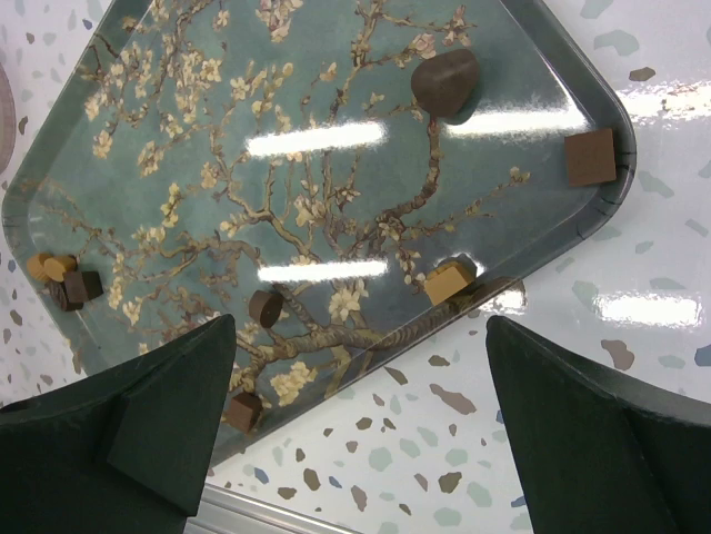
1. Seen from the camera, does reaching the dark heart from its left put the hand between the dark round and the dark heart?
yes
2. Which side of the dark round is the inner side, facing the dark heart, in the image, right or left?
right
